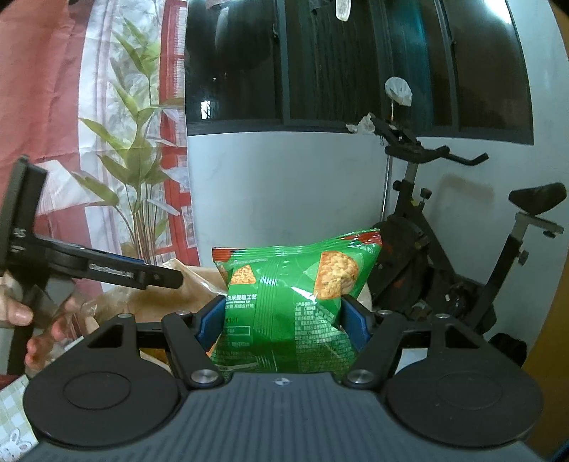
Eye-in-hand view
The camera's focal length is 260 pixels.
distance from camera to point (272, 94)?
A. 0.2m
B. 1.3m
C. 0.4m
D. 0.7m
B.
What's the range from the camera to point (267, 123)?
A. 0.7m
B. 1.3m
B.
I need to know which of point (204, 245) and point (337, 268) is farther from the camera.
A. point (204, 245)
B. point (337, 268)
A.
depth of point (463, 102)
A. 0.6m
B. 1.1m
B.
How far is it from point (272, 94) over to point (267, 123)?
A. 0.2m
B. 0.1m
A.
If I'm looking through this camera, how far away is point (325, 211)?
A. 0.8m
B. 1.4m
B.
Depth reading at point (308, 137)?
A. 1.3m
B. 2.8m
A.
